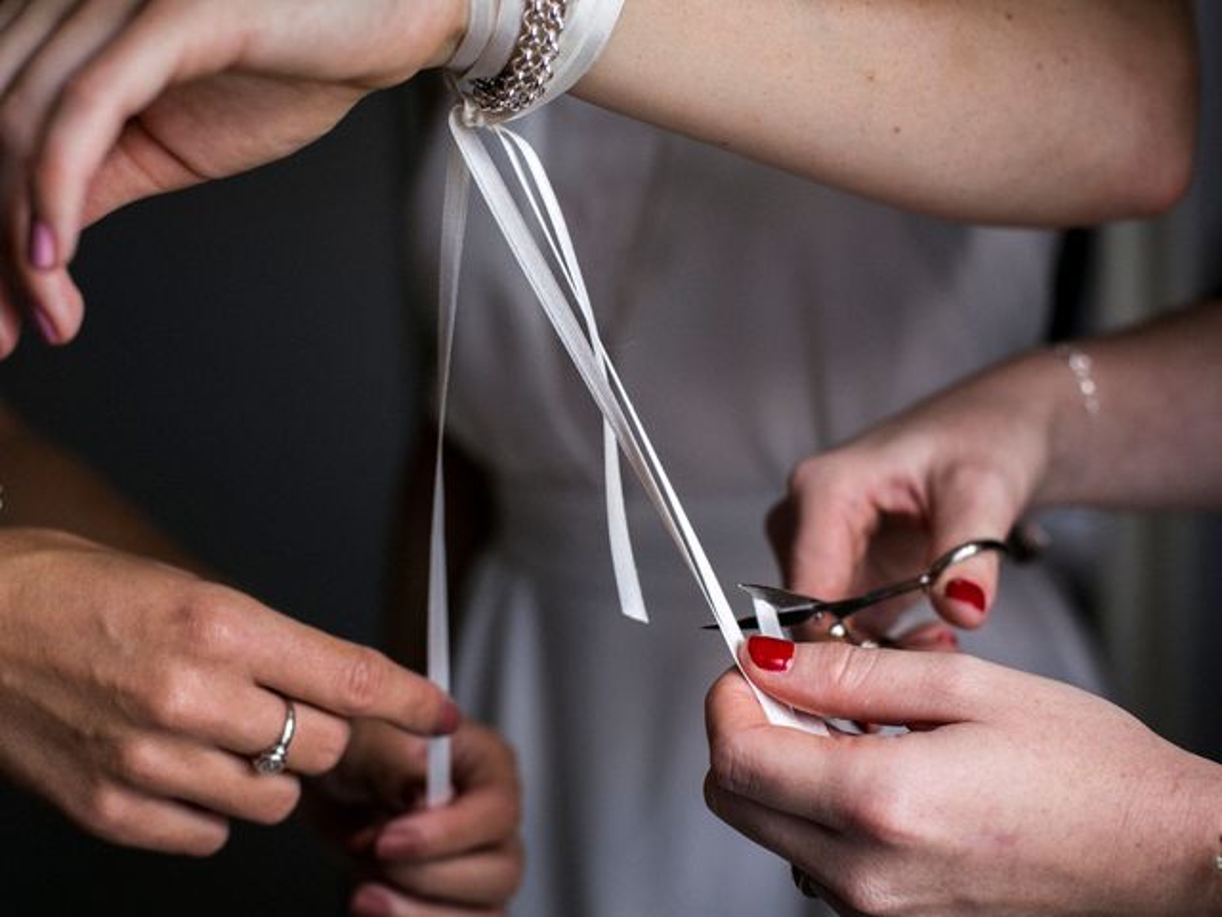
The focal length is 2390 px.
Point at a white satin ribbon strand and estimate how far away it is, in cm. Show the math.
Pixel: (592, 354)
Edges: (461, 107), (799, 726)
Apparent size = √((799 - 461)² + (726 - 107)²) = 705 px
Physical size ≈ 17.7 cm
Depth = focal length × physical size / apparent size = 2390 × 17.7 / 705 = 60.0 cm
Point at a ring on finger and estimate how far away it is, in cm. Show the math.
Pixel: (279, 747)
Edges: (264, 772), (294, 707)
Apparent size = √((294 - 264)² + (772 - 707)²) = 72 px
Physical size ≈ 2.0 cm
Depth = focal length × physical size / apparent size = 2390 × 2.0 / 72 = 66.4 cm
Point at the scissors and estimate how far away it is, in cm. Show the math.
Pixel: (846, 608)
Edges: (739, 623), (1022, 551)
Apparent size = √((1022 - 739)² + (623 - 551)²) = 292 px
Physical size ≈ 7.6 cm
Depth = focal length × physical size / apparent size = 2390 × 7.6 / 292 = 62.2 cm
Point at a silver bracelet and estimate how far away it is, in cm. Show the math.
Pixel: (1081, 375)
Edges: (1066, 344), (1098, 411)
Apparent size = √((1098 - 1066)² + (411 - 344)²) = 74 px
Physical size ≈ 2.3 cm
Depth = focal length × physical size / apparent size = 2390 × 2.3 / 74 = 74.3 cm
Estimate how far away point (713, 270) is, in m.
0.828
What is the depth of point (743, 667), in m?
0.572
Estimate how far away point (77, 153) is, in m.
0.521
